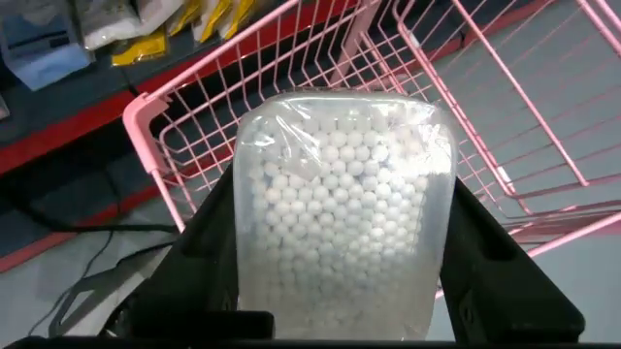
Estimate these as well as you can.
Q: Does point (584,122) appear deeper in the image than point (119,142)?
1. Yes
2. No
A: 1
Q: How far from the camera would you say point (149,196) is?
1. 22.9 centimetres
2. 48.3 centimetres
3. 101.7 centimetres
4. 214.2 centimetres
A: 3
Q: Tell me the distance from the viewpoint to point (616,75).
1. 57.0 centimetres
2. 113.5 centimetres
A: 2
